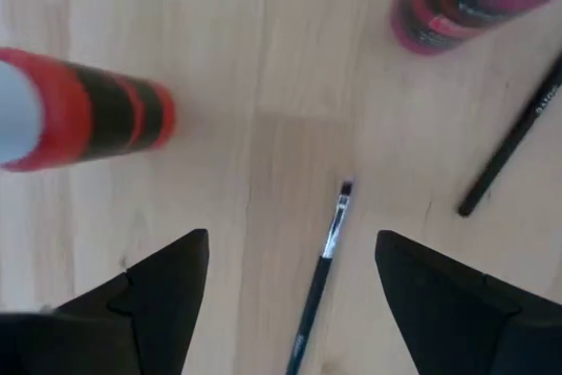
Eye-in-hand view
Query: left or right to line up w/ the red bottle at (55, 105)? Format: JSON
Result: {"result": "left"}
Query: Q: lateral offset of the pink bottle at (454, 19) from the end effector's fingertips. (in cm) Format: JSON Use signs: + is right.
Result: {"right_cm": 4.5}
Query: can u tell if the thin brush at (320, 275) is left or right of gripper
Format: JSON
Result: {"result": "right"}
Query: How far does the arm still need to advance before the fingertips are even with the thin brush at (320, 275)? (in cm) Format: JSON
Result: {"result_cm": 4.4}
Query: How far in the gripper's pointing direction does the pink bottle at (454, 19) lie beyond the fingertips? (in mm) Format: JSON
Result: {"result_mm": 13}
